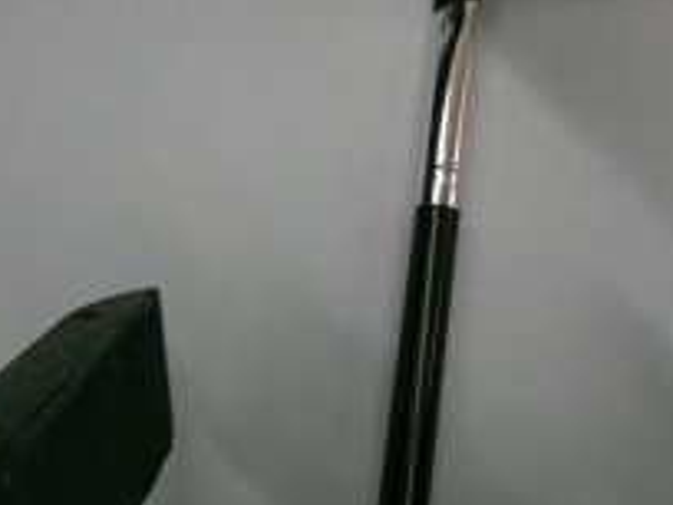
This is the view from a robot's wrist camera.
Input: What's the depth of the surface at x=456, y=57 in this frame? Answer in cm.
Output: 13.0 cm
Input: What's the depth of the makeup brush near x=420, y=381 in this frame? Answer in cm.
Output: 11.0 cm
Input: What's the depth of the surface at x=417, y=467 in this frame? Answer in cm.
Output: 10.6 cm
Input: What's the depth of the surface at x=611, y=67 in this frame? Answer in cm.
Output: 13.0 cm
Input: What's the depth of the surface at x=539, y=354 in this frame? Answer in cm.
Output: 11.3 cm
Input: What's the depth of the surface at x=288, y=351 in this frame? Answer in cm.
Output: 11.6 cm
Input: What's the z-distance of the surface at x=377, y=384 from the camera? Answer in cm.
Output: 11.3 cm
